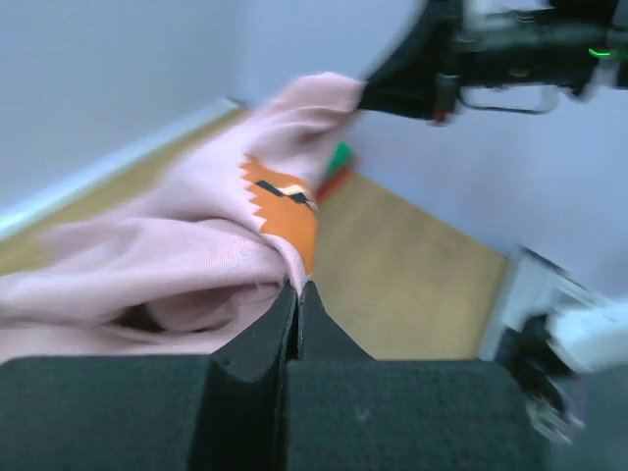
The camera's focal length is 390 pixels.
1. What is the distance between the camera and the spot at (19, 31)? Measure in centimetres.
49.0cm.
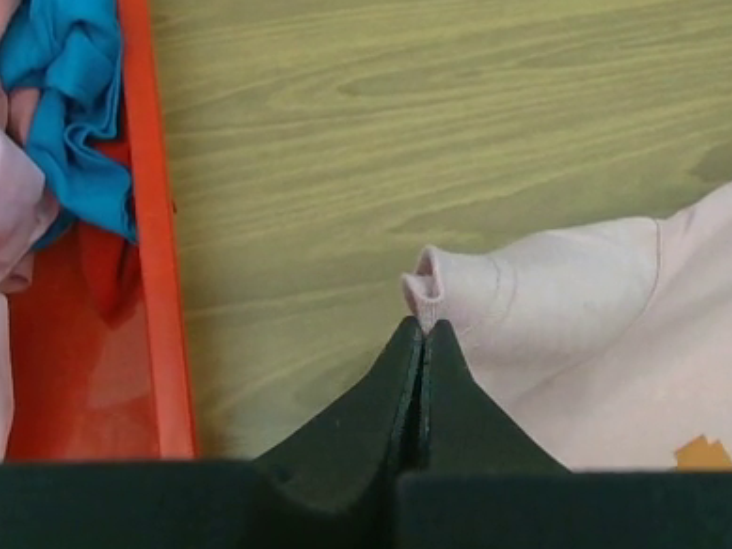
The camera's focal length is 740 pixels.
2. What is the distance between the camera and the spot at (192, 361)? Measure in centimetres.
37.5cm.
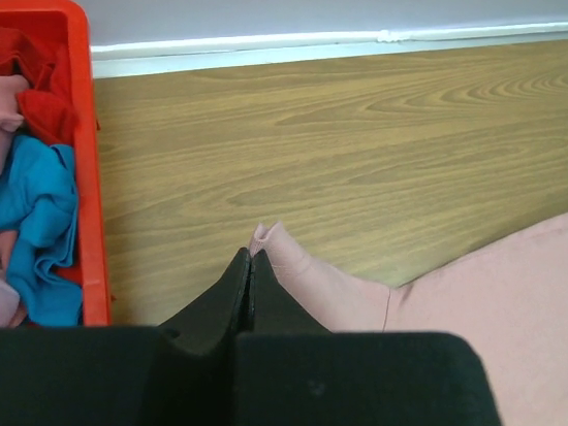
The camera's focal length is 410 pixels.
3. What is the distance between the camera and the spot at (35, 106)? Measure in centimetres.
23.7cm.
